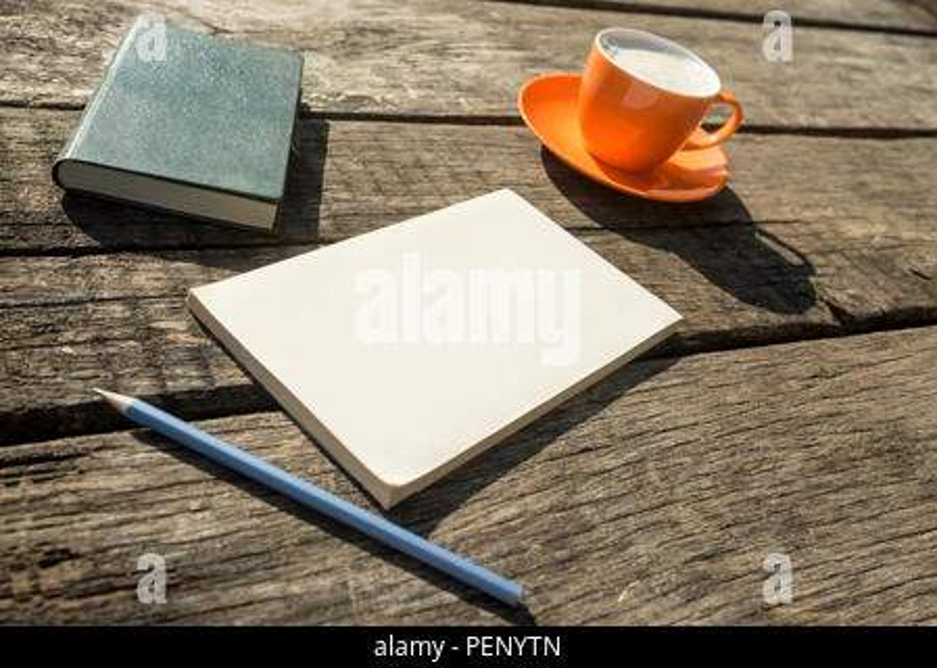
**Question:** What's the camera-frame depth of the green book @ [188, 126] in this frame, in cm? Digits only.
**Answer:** 50.6

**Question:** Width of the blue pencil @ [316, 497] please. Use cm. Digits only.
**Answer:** 0.6

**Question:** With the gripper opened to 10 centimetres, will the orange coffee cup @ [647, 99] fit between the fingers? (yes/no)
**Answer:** yes

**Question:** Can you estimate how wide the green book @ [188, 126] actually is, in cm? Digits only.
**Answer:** 9.8

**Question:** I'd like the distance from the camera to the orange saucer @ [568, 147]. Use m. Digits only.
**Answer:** 0.602

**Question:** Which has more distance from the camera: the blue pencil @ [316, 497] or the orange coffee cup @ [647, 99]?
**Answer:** orange coffee cup

